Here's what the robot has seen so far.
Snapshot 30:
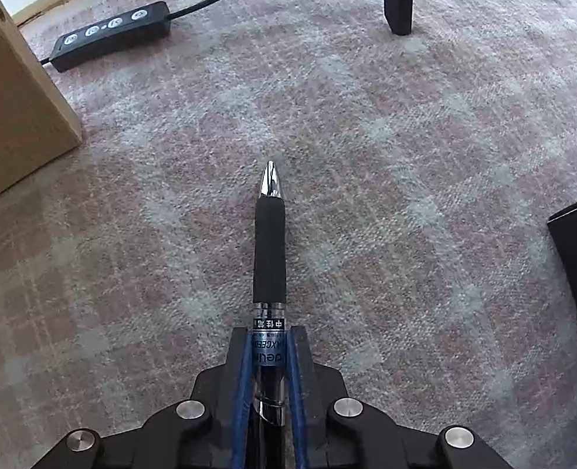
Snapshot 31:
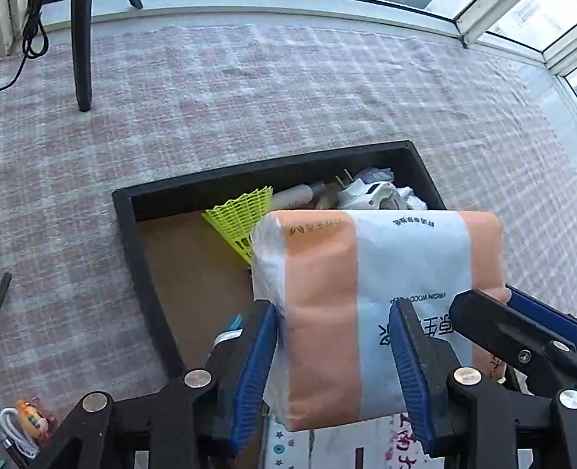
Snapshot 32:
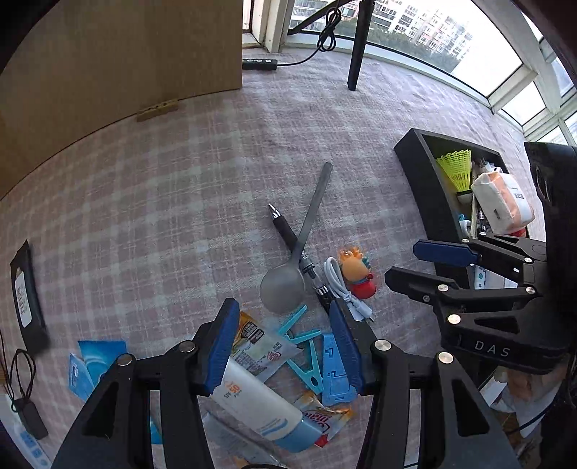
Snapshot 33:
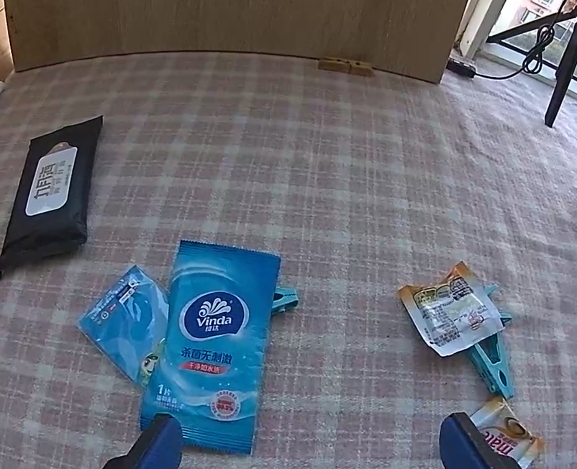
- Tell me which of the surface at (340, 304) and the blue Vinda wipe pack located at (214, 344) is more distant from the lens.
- The surface at (340, 304).
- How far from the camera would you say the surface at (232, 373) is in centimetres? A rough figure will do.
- 20 cm.
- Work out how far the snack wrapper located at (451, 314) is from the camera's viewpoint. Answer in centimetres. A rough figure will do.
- 24 cm.
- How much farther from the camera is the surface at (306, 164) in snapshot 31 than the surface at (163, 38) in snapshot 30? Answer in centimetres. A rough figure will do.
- 17 cm.
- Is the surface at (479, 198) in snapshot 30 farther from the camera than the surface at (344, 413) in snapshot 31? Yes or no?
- Yes.
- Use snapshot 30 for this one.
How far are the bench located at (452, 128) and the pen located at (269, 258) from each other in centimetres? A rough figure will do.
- 10 cm.
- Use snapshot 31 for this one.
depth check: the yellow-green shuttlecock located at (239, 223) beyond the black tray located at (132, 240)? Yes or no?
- Yes.
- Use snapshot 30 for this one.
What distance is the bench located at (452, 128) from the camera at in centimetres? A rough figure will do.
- 15 cm.
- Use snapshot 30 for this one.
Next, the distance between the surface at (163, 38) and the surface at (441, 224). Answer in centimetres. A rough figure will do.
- 16 cm.
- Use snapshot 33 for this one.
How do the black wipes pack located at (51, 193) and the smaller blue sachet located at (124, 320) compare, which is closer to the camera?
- The smaller blue sachet.
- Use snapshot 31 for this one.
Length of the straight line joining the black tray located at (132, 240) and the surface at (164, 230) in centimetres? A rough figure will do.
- 6 cm.
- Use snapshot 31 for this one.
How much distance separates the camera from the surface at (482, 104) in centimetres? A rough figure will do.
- 61 cm.
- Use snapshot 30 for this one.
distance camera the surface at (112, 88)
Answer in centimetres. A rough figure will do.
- 15 cm.
